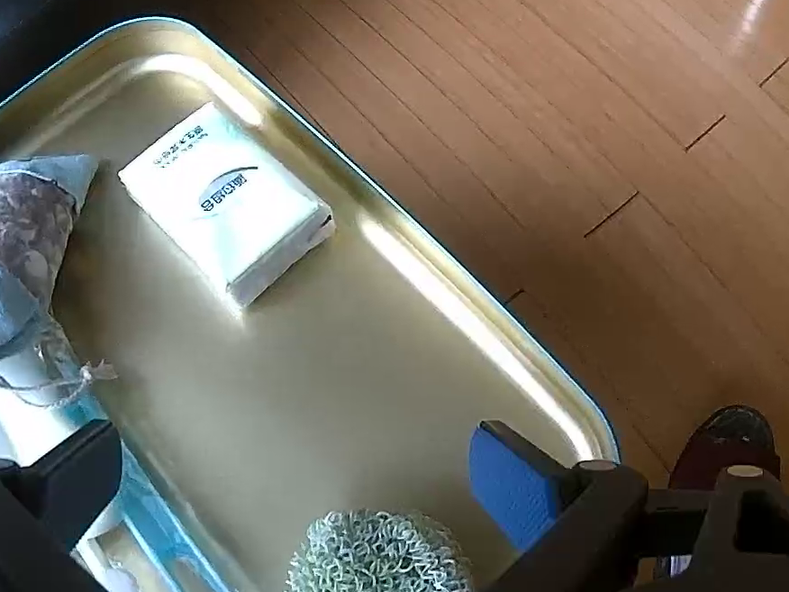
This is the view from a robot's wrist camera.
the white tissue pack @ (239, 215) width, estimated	4.8 cm
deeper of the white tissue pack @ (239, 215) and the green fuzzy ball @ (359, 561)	the white tissue pack
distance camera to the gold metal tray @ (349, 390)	23.5 cm
